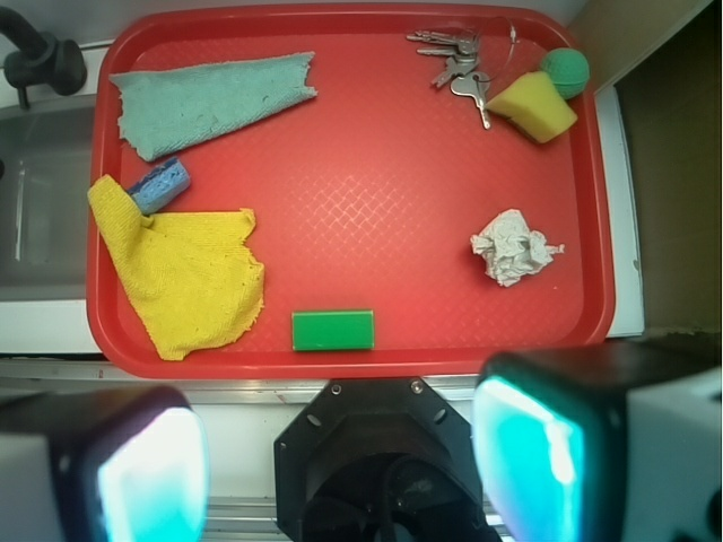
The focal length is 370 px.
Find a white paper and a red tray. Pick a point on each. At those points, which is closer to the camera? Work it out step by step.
White paper: at (512, 245), depth ≈ 25.7 cm
Red tray: at (373, 147), depth ≈ 30.3 cm
Compare the depths: 25.7 < 30.3
Closer to the camera: white paper
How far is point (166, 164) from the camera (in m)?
0.280
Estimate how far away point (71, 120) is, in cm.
30.5
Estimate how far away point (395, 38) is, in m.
0.311
